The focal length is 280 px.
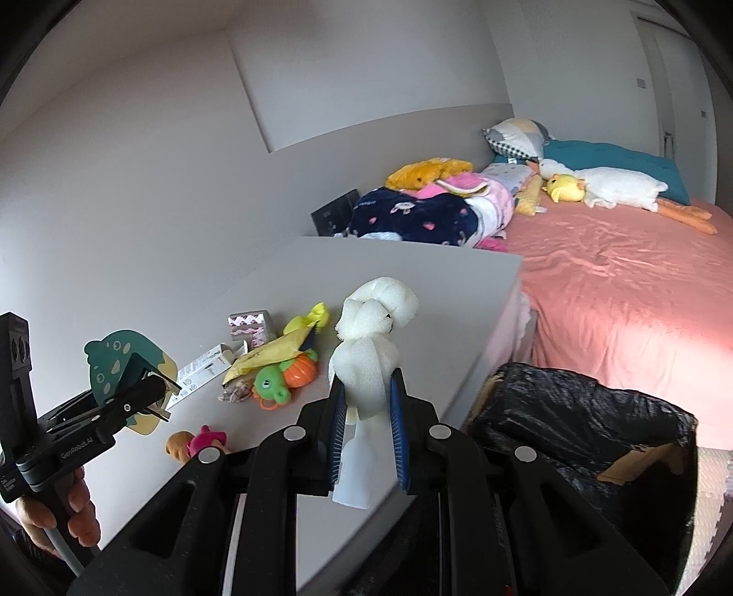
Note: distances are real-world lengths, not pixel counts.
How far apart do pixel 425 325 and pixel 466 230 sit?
0.35m

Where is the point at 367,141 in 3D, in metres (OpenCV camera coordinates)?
(-0.004, -0.495, 0.730)

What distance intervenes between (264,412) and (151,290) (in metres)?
0.36

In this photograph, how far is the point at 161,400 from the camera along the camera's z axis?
159 millimetres

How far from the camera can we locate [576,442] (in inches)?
11.13

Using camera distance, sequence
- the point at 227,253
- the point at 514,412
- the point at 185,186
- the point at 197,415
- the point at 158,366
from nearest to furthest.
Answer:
the point at 158,366, the point at 197,415, the point at 514,412, the point at 185,186, the point at 227,253

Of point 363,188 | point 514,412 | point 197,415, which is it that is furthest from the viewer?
point 363,188

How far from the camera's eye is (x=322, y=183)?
657 mm

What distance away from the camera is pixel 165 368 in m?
0.17

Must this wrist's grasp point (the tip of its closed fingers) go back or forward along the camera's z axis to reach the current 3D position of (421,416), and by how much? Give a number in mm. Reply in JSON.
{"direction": "back", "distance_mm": 43}

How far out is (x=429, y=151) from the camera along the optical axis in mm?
975

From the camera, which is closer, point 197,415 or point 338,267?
point 197,415

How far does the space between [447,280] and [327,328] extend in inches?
6.36

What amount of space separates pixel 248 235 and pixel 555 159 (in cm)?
166.7

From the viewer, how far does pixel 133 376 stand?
150 millimetres

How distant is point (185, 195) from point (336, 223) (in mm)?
392

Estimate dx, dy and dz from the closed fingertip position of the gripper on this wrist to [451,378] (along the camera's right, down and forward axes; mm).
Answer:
(72, 24, 107)

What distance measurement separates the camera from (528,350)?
2.185 feet

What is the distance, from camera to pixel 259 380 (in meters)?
0.26

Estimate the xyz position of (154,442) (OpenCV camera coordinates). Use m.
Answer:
(-0.280, 0.174, 0.255)

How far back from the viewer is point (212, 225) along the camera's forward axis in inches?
18.95

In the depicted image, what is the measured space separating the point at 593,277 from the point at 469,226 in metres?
0.46

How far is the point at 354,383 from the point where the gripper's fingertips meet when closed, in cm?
1.9

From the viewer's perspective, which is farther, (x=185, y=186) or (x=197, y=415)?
(x=185, y=186)

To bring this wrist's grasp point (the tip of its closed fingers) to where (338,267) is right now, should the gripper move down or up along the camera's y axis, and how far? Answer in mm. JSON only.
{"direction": "up", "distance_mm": 106}

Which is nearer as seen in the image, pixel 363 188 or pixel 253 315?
pixel 253 315

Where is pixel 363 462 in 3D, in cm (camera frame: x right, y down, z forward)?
(-0.2, 6.4, 10.5)
